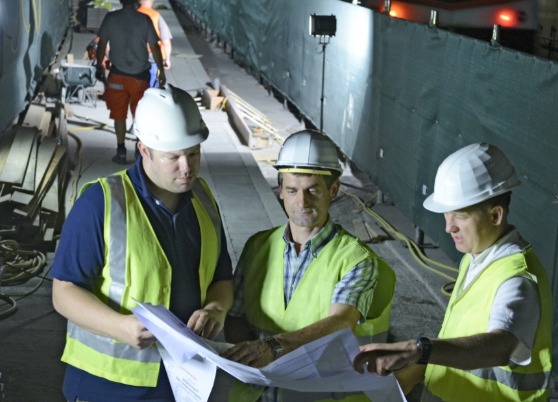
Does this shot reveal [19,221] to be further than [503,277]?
Yes

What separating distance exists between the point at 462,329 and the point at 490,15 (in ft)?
40.8

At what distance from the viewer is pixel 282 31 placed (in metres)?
16.6

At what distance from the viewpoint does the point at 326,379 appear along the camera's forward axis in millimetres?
2895

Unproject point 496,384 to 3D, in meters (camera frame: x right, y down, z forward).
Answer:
(0.69, 0.59, 3.00)

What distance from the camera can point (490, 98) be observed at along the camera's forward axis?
7.03 meters

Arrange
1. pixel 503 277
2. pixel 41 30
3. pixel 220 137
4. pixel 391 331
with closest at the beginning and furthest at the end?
1. pixel 503 277
2. pixel 391 331
3. pixel 220 137
4. pixel 41 30

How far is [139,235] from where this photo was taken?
311cm

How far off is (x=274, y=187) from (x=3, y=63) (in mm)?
4024

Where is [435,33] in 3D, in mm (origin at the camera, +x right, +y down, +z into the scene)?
(1416, -1526, 8462)

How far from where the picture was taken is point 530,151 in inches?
247

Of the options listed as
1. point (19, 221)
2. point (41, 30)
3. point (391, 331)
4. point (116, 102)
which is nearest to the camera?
point (391, 331)

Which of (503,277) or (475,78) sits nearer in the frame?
(503,277)

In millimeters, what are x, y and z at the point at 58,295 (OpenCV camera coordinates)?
(-749, 324, 3106)

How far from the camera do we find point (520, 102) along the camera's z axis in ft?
21.2

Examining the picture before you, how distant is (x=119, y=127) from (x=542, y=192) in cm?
640

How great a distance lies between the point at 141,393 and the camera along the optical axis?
10.4 feet

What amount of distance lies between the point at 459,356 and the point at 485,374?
11.1 inches

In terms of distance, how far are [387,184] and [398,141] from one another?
602mm

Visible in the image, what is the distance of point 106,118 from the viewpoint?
14.7 metres

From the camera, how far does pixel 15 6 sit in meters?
13.7

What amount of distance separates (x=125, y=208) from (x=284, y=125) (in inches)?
503

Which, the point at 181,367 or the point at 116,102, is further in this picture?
the point at 116,102
